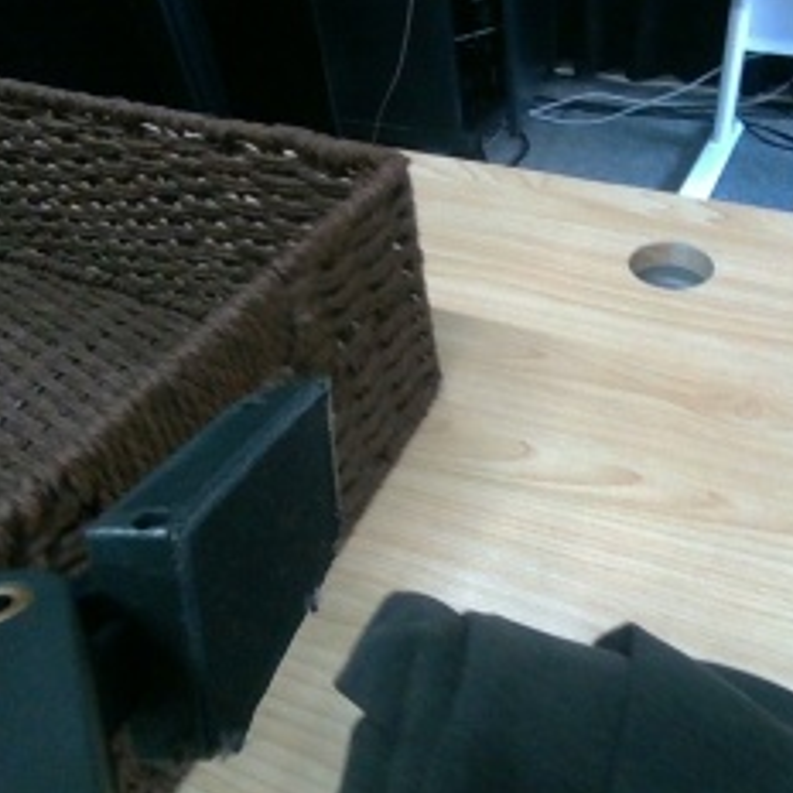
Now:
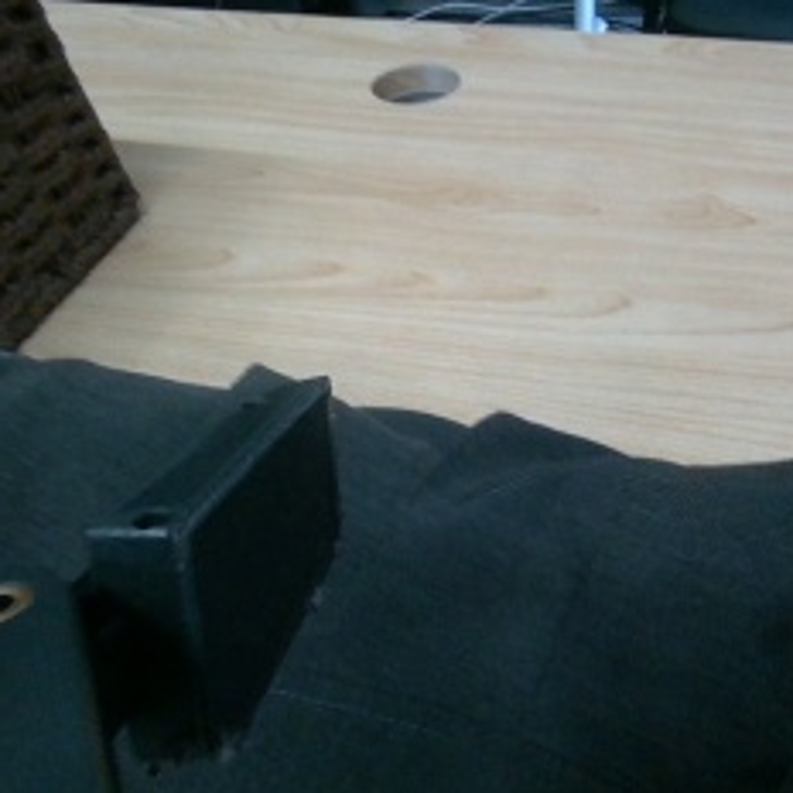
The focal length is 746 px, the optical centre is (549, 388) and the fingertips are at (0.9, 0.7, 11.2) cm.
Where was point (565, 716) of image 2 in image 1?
out of view
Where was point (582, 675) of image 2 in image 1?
out of view
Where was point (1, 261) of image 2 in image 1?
[357, 455]
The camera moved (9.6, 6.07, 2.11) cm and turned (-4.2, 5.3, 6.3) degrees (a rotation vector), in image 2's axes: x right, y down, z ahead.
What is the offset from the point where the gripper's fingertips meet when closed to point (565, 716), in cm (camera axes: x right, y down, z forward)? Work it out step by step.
Match in image 1: out of view, so can't triangulate
Estimated depth ≈ 13.6 cm
Right of the camera = (x - centre x) * depth / focal length = (565 - 549) * 13.6 / 746 = 0.3 cm
Down from the camera = (y - centre y) * depth / focal length = (716 - 388) * 13.6 / 746 = 6.0 cm
From the fingertips = (right, down, depth) - fingertips = (0.3, 6.0, 13.6) - (0.9, 0.7, 11.2) = (-0.6, 5.3, 2.4) cm
Is that point where the fingertips would close? no
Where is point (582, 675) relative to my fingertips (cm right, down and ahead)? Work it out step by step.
Match in image 1: out of view, so can't triangulate
Estimated depth ≈ 13.9 cm
Right of the camera = (x - centre x) * depth / focal length = (582 - 549) * 13.9 / 746 = 0.6 cm
Down from the camera = (y - centre y) * depth / focal length = (675 - 388) * 13.9 / 746 = 5.3 cm
From the fingertips = (right, down, depth) - fingertips = (0.6, 5.3, 13.9) - (0.9, 0.7, 11.2) = (-0.3, 4.6, 2.7) cm
Is that point where the fingertips would close? no
